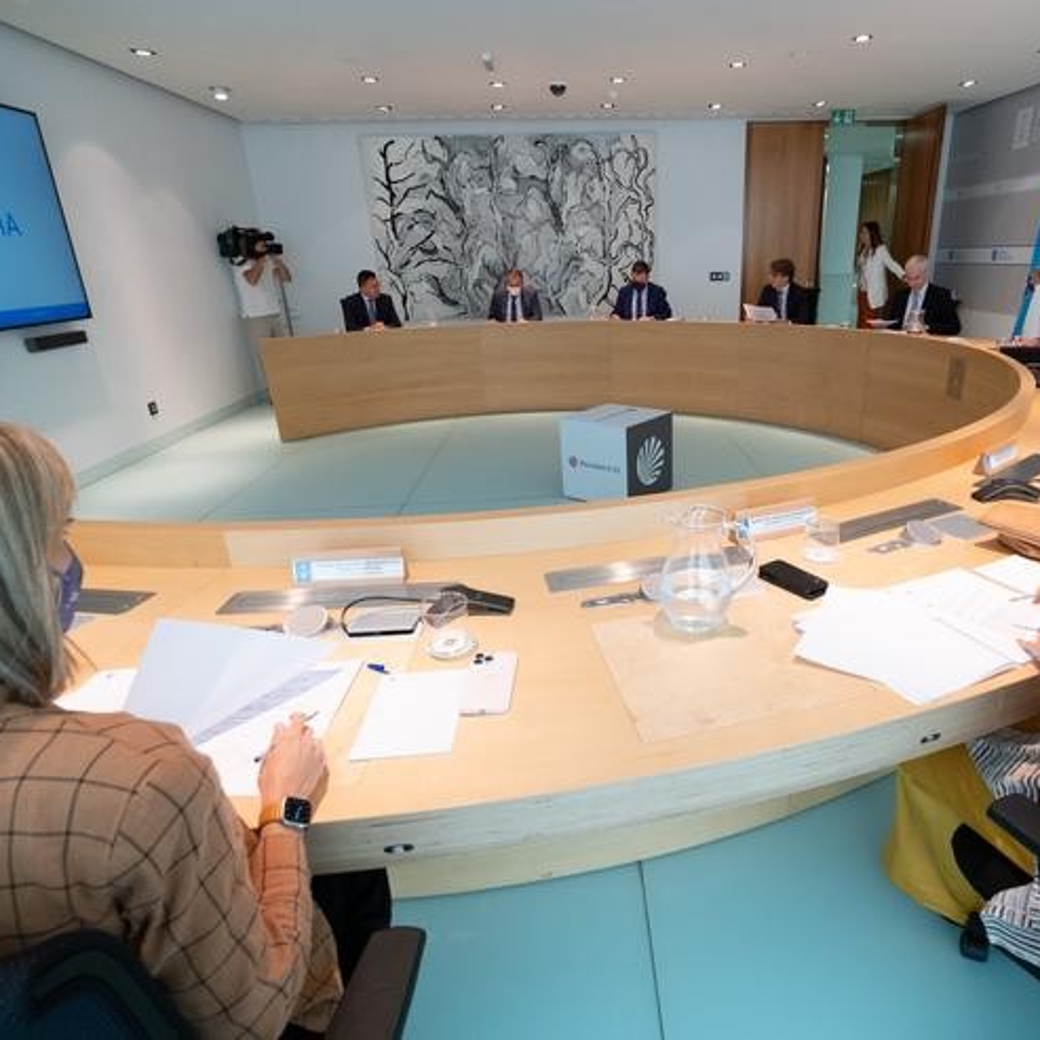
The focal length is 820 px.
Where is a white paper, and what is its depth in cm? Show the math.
Position in the image: (214, 671)
Endpoints: (131, 688), (330, 646)
Span in pixels = √((330 - 131)² + (688 - 646)²) = 203 px
Physical span ≈ 24.0 cm
Depth = focal length · physical span / span in pixels = 820 · 24.0 / 203 = 96.9 cm
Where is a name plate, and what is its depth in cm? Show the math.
Position in the image: (351, 566)
Endpoints: (294, 570), (406, 564)
Span in pixels = √((406 - 294)² + (570 - 564)²) = 112 px
Physical span ≈ 16.8 cm
Depth = focal length · physical span / span in pixels = 820 · 16.8 / 112 = 123.0 cm
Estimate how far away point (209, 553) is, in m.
1.313
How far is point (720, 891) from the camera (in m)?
1.283
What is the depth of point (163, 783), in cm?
59.9
